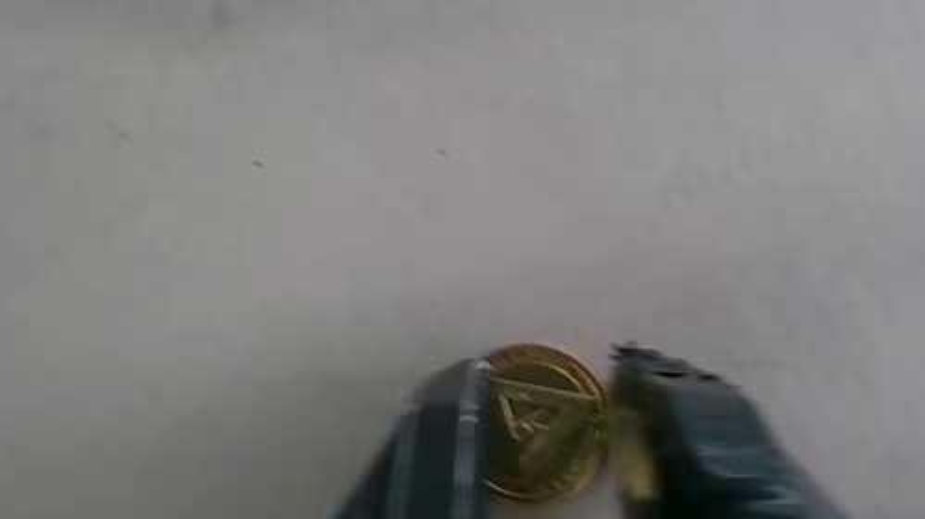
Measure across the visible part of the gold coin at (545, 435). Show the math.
Physical span ≈ 2.3 cm
Endpoints: (545, 345), (545, 503)
Apparent span = 503 − 345 = 158 px
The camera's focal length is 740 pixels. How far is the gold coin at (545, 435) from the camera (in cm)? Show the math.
Depth = focal length × physical span / apparent span = 740 × 2.3 / 158 = 10.8 cm
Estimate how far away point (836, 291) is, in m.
0.120
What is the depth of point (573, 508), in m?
0.102
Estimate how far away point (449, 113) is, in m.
0.126
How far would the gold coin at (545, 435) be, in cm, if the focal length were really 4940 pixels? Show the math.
Depth = focal length × physical span / apparent span = 4940 × 2.3 / 158 = 71.9 cm
